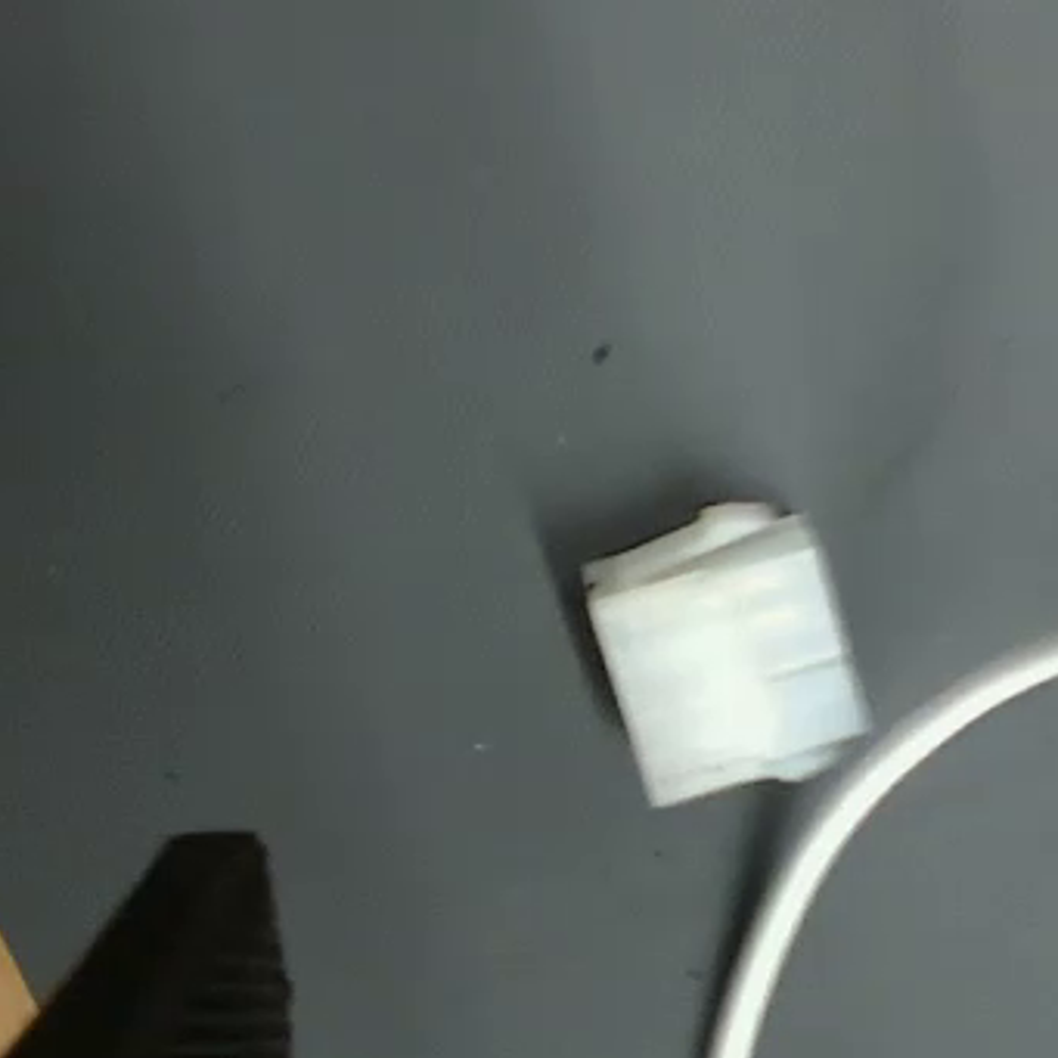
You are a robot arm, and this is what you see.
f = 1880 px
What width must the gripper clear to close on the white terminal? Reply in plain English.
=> 1.0 inches wide.
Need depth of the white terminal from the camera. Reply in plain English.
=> It's about 7.5 inches away.
